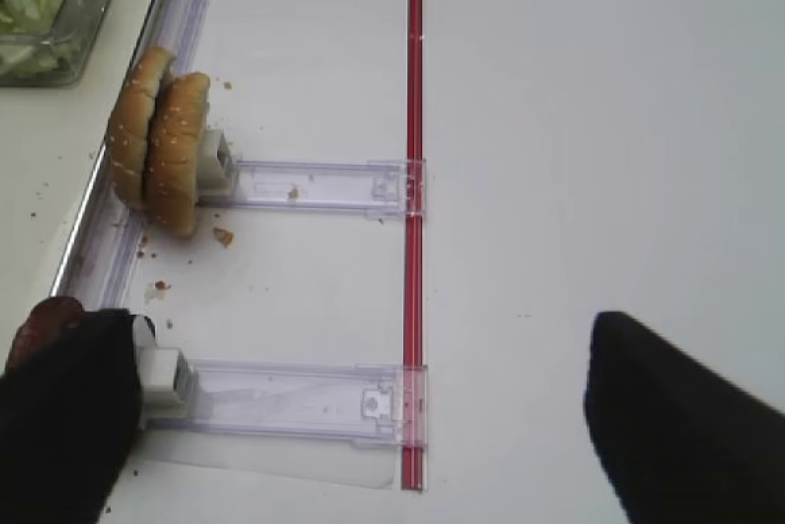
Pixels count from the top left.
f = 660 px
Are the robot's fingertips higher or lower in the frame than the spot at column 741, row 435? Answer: Higher
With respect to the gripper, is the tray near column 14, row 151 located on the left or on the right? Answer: Left
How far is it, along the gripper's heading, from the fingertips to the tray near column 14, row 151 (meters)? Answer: 0.296 m
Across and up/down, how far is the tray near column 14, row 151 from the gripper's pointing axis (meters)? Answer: Left: 0.217 m / down: 0.063 m
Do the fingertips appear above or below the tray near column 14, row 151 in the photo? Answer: Below
